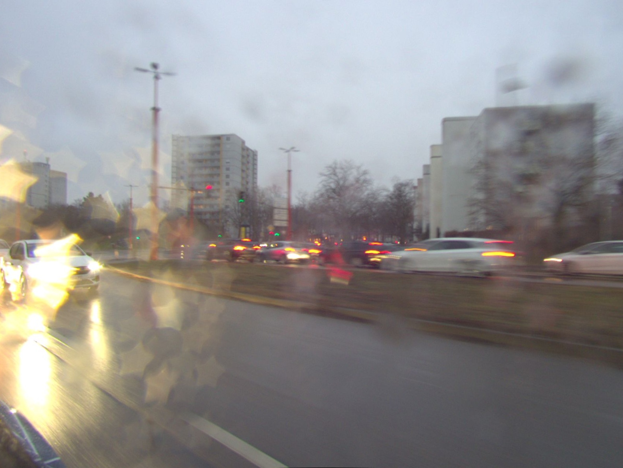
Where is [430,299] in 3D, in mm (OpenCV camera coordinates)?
(2852, 1522, 9191)

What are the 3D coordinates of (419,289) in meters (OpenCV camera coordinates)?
(3.15, 1.55, 11.11)

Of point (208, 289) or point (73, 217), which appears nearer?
point (208, 289)

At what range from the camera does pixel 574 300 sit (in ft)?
28.3

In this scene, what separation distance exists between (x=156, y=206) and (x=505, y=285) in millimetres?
22603

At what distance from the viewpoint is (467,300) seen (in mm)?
9054

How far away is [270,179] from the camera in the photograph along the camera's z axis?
1688 inches

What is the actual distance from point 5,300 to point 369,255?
14.9 m

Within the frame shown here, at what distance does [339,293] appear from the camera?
948cm

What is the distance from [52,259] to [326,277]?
342 inches

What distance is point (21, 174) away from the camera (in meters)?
59.6

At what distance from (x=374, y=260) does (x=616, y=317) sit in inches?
552

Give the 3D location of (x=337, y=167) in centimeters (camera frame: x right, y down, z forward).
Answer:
(461, -1144, 6917)

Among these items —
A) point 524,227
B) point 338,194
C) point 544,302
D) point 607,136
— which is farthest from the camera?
point 338,194

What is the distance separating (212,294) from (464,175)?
58348 mm

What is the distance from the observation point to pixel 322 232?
57.1 meters

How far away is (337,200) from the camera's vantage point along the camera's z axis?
228 ft

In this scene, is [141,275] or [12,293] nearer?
[12,293]

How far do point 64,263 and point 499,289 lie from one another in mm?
12435

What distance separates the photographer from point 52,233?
11476 mm

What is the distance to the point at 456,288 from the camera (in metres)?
10.9

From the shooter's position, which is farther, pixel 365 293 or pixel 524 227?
pixel 524 227

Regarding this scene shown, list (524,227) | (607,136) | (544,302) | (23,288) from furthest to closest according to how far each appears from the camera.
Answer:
(524,227), (607,136), (23,288), (544,302)
